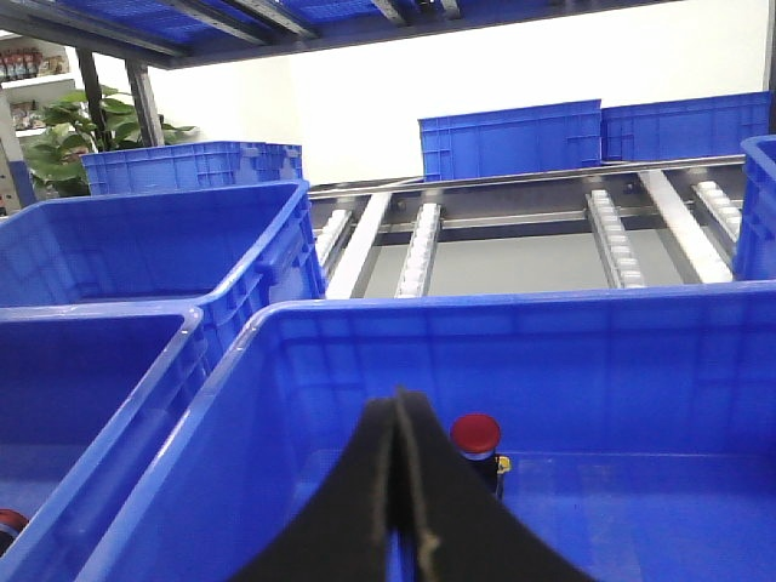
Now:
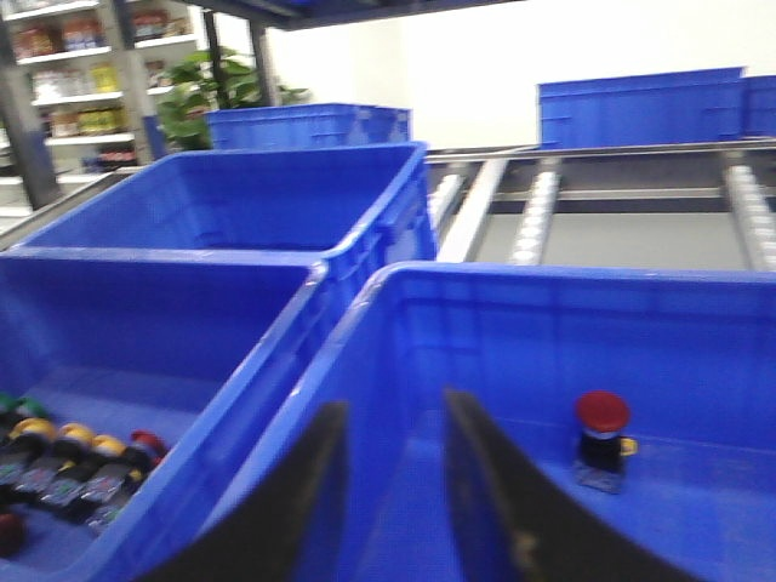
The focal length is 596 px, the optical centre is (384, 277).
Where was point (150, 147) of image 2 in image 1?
[18, 194]
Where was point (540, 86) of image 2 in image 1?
[421, 121]
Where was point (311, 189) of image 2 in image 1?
[192, 232]
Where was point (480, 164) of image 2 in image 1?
[367, 197]
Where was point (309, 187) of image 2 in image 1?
[190, 229]
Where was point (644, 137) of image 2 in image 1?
[517, 166]
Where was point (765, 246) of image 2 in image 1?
[621, 262]
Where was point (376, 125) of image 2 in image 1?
[266, 162]
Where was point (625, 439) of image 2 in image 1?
[500, 457]
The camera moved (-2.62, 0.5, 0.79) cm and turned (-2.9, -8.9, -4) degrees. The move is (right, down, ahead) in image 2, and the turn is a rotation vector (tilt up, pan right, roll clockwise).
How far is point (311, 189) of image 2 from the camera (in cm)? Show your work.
Match in image 1: (192, 232)
Lens distortion: small
Without the rotation = (192, 232) rotated by (2.9, 8.9, 4) degrees = (294, 194)
Shift in x = 294 - 311 = -17 px
Pixels from centre = 294 - 384 = -90 px
Depth = (focal length * move right - pixels from centre * move ahead) / shift = (596 * (-2.62) - (-90) * 0.79) / (-17) = (-1561.52 - (-71.1)) / (-17) = -1490.42 / (-17) = 87.7 cm
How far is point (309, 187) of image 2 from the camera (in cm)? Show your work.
Match in image 1: (190, 229)
Lens distortion: small
Without the rotation = (190, 229) rotated by (2.9, 8.9, 4) degrees = (292, 191)
Shift in x = 292 - 309 = -17 px
Pixels from centre = 292 - 384 = -92 px
Depth = (focal length * move right - pixels from centre * move ahead) / shift = (596 * (-2.62) - (-92) * 0.79) / (-17) = (-1561.52 - (-72.68)) / (-17) = -1488.84 / (-17) = 87.6 cm
